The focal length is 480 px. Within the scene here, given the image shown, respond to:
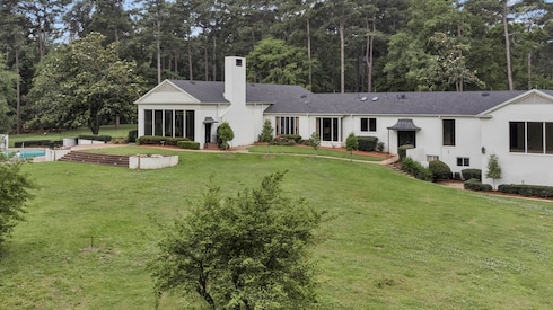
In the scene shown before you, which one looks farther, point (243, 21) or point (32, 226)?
point (243, 21)

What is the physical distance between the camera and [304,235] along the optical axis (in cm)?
946

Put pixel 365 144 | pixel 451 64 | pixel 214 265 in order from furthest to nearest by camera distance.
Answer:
pixel 451 64 → pixel 365 144 → pixel 214 265

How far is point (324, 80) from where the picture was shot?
70.2 metres

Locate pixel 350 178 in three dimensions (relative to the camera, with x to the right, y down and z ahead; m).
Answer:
(4.16, 1.35, 27.38)

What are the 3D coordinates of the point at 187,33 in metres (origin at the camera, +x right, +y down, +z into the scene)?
(-14.33, -19.66, 76.74)

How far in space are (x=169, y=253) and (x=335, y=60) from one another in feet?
220

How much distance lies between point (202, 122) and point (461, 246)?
2348cm

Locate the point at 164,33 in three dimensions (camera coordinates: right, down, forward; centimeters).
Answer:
(-1626, -1762, 6855)

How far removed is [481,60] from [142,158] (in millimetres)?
43437

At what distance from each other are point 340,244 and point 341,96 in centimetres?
2735

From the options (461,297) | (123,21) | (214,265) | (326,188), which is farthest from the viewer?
(123,21)

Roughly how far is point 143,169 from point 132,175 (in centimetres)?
188

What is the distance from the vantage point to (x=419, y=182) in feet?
96.3

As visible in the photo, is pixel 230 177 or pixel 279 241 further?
pixel 230 177

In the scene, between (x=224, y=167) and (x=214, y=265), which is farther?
(x=224, y=167)

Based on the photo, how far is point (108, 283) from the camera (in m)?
12.5

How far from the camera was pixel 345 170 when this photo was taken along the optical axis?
96.2 ft

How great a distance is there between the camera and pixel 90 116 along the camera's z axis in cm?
4393

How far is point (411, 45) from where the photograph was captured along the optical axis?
56.1 metres

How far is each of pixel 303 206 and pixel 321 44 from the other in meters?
63.8

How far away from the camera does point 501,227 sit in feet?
66.3

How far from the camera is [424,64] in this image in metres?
55.0
